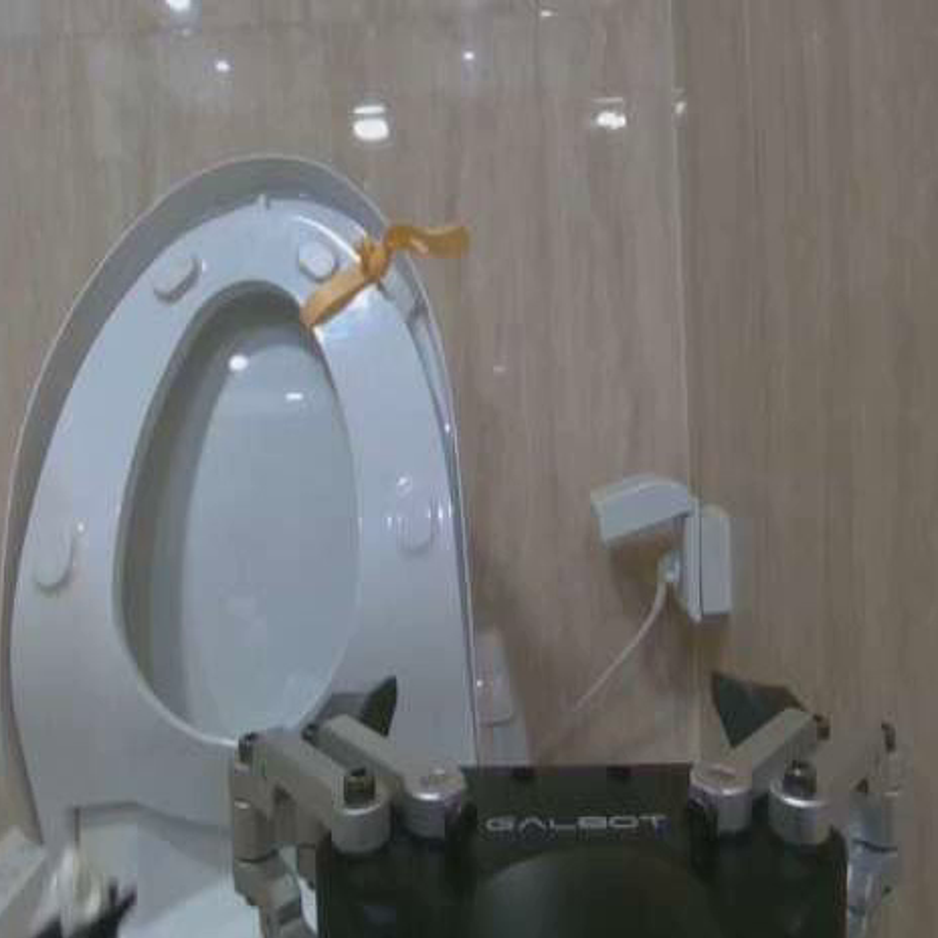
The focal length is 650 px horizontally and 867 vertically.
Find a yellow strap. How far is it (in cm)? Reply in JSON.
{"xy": [447, 241], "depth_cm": 58.6}
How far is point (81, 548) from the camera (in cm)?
52.6
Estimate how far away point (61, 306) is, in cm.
83.2
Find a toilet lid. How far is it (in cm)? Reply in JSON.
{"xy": [235, 546], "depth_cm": 59.0}
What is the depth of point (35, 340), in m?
0.831
